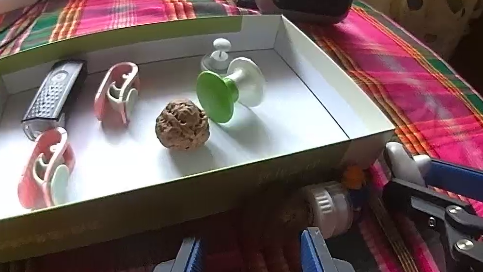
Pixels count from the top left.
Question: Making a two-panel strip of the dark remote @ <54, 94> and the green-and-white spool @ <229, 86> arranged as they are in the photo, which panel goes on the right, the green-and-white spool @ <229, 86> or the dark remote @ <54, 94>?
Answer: the green-and-white spool

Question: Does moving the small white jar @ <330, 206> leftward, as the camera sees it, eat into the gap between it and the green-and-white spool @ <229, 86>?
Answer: yes

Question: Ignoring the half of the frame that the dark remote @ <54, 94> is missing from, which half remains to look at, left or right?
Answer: left

